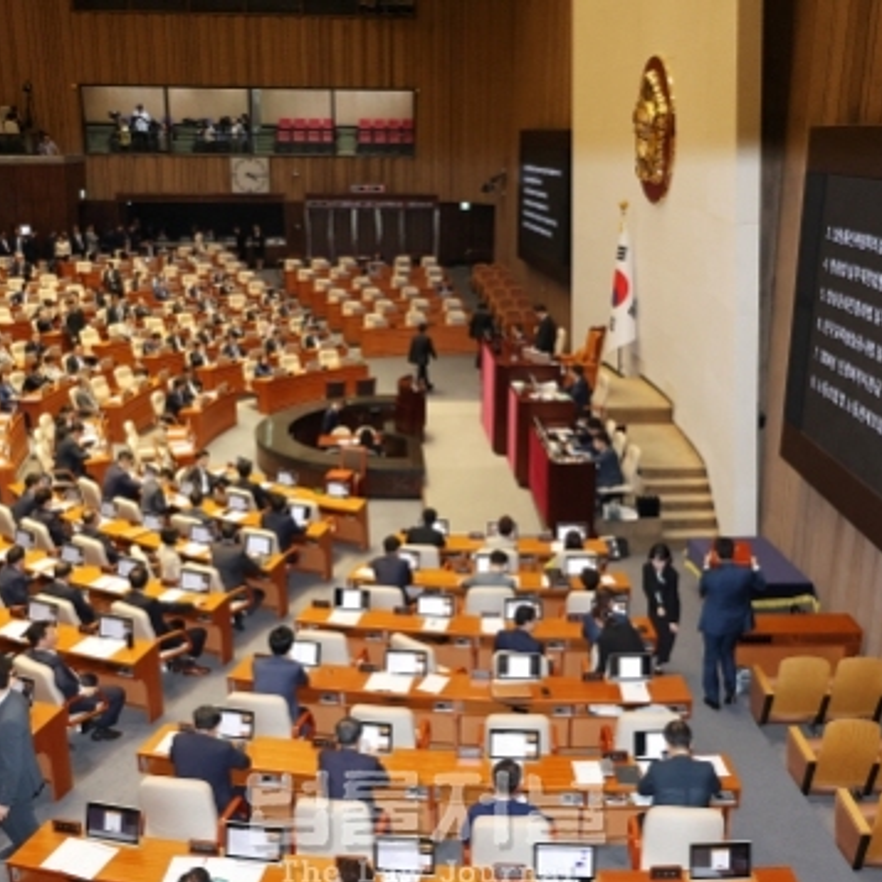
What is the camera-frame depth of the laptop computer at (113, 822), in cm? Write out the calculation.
Edge pixels: (84, 818), (143, 827)
Actual span across the view ≈ 35.3 cm
Apparent span = sqrt((143 - 84)^2 + (827 - 818)^2) = 60 px
Focal length ≈ 1150 px
Depth = focal length * actual span / apparent span = 1150 * 35.3 / 60 = 676.6 cm
